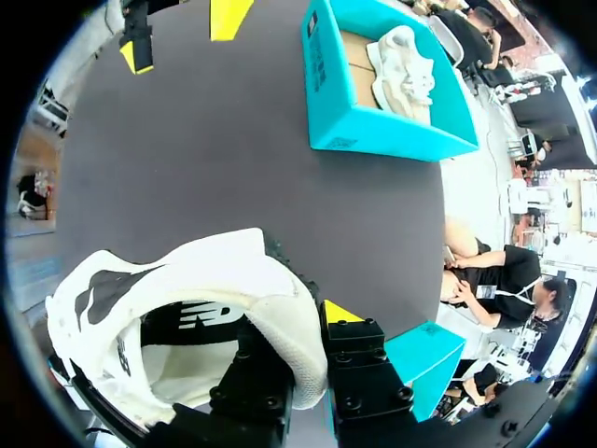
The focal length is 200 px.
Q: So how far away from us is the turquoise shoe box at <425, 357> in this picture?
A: 0.286 m
